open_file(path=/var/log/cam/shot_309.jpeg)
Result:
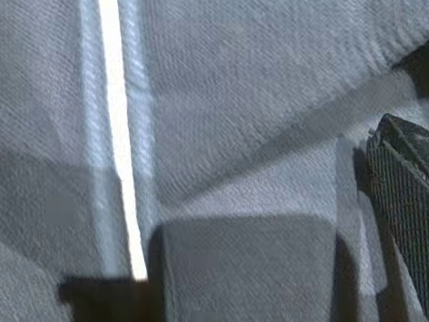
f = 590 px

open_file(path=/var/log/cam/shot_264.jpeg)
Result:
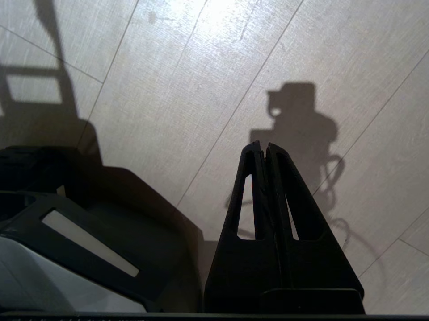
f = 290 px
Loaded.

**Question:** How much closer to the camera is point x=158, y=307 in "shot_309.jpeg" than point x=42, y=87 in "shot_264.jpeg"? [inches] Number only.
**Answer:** 15.0

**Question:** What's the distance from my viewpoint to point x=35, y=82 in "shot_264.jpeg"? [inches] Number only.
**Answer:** 18.9

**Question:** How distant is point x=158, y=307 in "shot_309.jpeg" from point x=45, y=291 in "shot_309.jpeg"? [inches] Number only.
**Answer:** 0.8

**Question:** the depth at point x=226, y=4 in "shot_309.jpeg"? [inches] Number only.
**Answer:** 5.2

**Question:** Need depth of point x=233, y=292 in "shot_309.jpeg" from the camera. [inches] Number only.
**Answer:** 4.1

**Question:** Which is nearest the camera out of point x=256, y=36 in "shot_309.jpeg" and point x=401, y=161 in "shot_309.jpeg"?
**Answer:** point x=401, y=161 in "shot_309.jpeg"

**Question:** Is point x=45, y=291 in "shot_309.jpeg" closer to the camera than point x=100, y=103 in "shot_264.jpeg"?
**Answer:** Yes.

